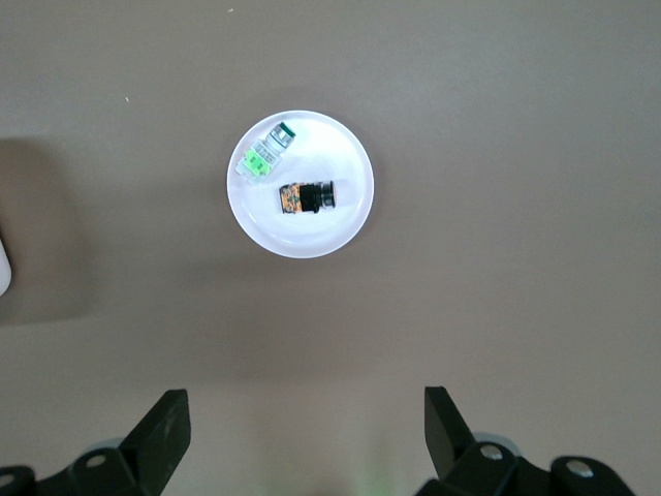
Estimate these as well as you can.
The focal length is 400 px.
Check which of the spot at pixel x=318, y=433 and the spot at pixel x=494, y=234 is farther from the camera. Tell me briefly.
The spot at pixel x=318, y=433, by depth.
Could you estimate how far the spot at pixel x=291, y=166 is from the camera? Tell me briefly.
About 510 millimetres.
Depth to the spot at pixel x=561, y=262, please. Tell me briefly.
Roughly 536 millimetres.
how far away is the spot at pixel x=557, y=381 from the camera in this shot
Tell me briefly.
About 588 millimetres from the camera.
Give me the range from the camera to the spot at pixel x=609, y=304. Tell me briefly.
551 millimetres.
